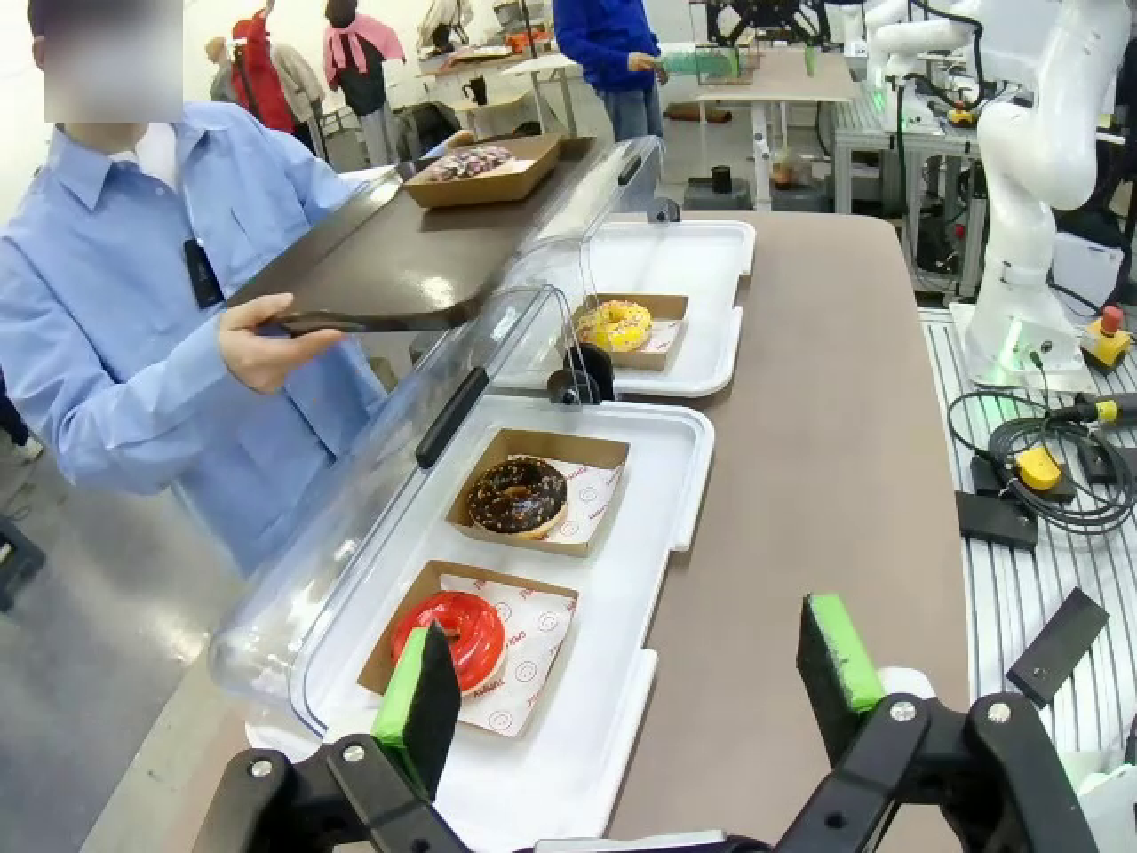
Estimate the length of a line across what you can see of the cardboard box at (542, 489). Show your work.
True size ≈ 14.5 cm
Endpoints: (468, 477), (613, 502)
Apparent size = √((613 − 468)² + (502 − 477)²) = 147 px
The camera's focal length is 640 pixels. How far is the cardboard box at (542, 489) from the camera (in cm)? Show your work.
Depth = focal length × true size / apparent size = 640 × 14.5 / 147 = 63.1 cm
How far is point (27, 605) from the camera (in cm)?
187.2
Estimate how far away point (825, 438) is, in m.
0.623
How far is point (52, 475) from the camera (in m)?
2.523
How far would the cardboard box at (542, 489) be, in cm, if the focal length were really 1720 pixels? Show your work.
Depth = focal length × true size / apparent size = 1720 × 14.5 / 147 = 169.7 cm
